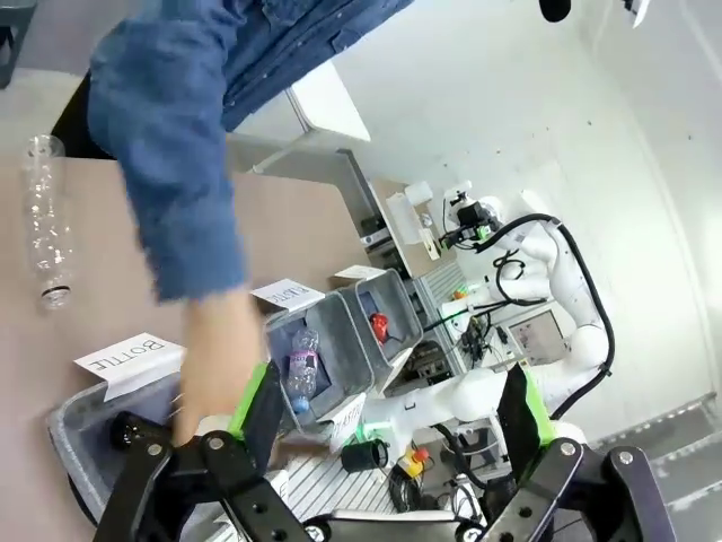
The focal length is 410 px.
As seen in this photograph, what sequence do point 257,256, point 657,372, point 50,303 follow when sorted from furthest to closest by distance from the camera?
point 657,372, point 257,256, point 50,303

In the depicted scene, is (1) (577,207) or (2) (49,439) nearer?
(2) (49,439)

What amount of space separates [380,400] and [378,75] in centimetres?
257.4

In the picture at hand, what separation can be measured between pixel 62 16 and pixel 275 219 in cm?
137.6

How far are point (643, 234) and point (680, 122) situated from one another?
3.482 feet

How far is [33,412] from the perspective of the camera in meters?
0.355

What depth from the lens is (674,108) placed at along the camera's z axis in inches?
94.05

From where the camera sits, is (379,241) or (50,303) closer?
(50,303)

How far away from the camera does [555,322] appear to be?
272.9 cm

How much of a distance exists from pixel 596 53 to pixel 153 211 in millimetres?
4107

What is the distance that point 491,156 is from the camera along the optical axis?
354.8cm

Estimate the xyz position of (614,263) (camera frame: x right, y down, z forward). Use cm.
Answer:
(224.8, -11.9, 317.0)

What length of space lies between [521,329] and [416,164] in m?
1.915

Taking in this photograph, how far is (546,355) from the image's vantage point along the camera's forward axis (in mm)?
2782

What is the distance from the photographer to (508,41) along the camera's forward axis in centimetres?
296.2

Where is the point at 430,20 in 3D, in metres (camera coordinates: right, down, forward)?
(0.465, -1.727, 2.369)

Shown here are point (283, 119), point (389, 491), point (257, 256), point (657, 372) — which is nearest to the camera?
point (257, 256)

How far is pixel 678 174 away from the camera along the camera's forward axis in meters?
2.664

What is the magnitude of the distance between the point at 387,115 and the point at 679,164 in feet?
8.924

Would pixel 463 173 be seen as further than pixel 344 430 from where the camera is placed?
Yes

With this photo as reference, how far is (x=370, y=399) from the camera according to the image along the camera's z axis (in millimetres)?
1183

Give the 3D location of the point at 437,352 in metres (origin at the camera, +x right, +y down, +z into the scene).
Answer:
(0.469, 0.469, 2.481)

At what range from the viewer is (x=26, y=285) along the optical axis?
40.4cm
